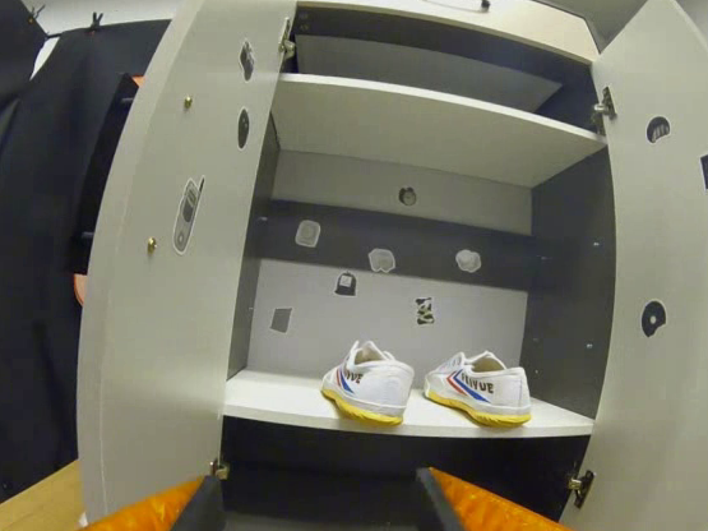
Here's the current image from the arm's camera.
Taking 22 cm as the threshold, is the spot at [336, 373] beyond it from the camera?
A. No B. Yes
B. Yes
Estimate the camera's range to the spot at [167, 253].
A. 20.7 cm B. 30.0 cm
A. 20.7 cm
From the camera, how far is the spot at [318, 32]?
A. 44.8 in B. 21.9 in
B. 21.9 in
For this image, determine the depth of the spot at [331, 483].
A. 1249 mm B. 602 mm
B. 602 mm
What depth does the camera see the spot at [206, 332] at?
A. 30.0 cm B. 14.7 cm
A. 30.0 cm
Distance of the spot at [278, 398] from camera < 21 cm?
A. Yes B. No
B. No
